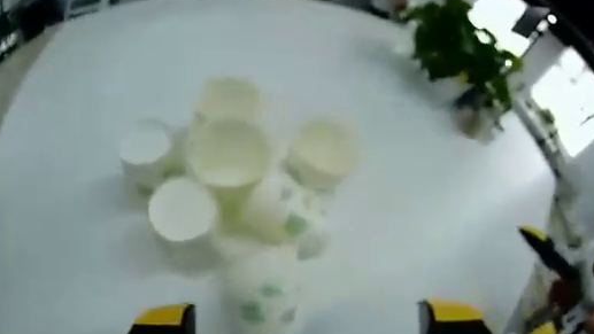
**A robot ignoring depth compares the image sizes of the potted plant seen at (461, 51) and the white paper cup seen at (323, 153). Would it overestimate or underestimate the true size of the white paper cup seen at (323, 153) relative to the potted plant seen at (461, 51)?
[A] underestimate
[B] overestimate**
B

**To crop this photo so the white paper cup seen at (323, 153) is cut out but the potted plant seen at (461, 51) stays in, which side should be trimmed: right or left?
[A] right
[B] left**
B

**If the hand sits mid-frame, which side of it, left or right, has less room to spare because of the potted plant seen at (461, 51)?
[A] right
[B] left**
A

